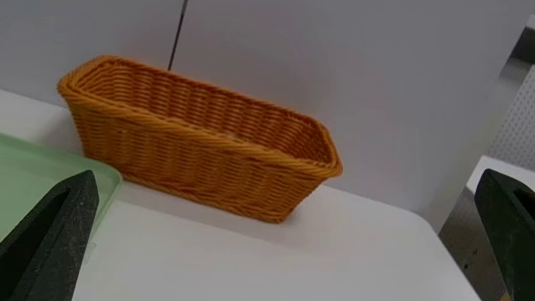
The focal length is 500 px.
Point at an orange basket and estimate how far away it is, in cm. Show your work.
Location: (200, 152)
Endpoints: (62, 98), (325, 182)
Span in the image = sqrt((325 - 62)^2 + (182 - 98)^2) = 276 px
True span: about 26.3 cm
Distance from the camera = focal length * true span / span in the image = 500 * 26.3 / 276 = 47.6 cm
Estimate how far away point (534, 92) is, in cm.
134.1
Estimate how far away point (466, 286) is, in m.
0.56
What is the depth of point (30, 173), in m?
0.47
